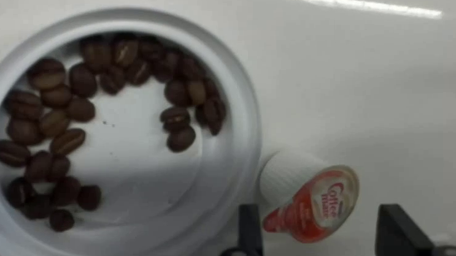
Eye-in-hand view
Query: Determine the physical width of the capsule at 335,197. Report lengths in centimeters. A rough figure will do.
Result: about 4 centimeters
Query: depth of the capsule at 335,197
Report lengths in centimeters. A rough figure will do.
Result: about 18 centimeters
